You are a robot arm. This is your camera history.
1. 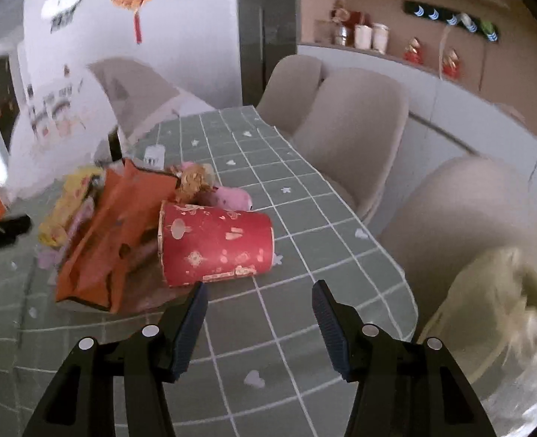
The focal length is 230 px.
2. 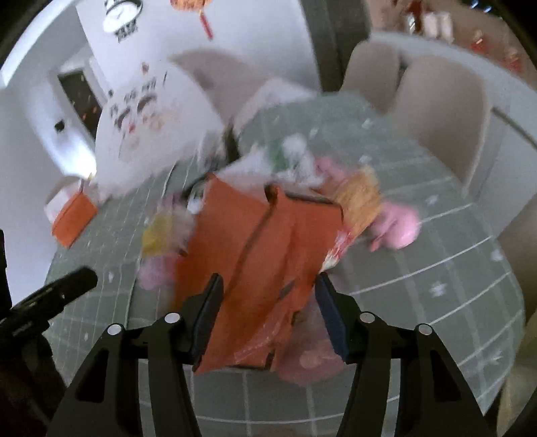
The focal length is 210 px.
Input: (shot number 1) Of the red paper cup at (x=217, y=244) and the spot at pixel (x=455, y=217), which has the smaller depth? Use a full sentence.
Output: Of the red paper cup at (x=217, y=244) and the spot at pixel (x=455, y=217), the one in front from the camera's view is the red paper cup at (x=217, y=244).
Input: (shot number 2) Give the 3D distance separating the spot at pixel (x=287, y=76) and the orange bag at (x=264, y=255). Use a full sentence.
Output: From the spot at pixel (x=287, y=76) to the orange bag at (x=264, y=255) it is 2012 millimeters.
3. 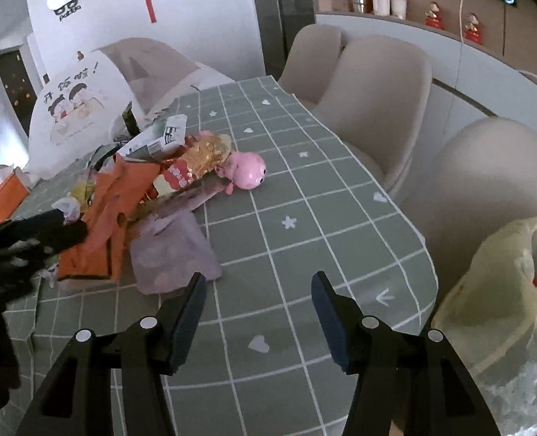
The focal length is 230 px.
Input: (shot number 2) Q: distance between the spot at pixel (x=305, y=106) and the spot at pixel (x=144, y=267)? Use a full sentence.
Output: The distance separating the spot at pixel (x=305, y=106) and the spot at pixel (x=144, y=267) is roughly 431 millimeters.
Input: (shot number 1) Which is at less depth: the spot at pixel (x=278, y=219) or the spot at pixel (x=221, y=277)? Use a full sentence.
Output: Out of the spot at pixel (x=278, y=219) and the spot at pixel (x=221, y=277), closest to the camera is the spot at pixel (x=221, y=277).
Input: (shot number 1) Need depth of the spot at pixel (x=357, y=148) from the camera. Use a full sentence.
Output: Seen from the camera, the spot at pixel (x=357, y=148) lies at a depth of 739 millimeters.
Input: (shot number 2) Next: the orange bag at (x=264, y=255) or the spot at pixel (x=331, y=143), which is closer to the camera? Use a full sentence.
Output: Weighing the orange bag at (x=264, y=255) against the spot at pixel (x=331, y=143) for camera distance, the nearer is the orange bag at (x=264, y=255).
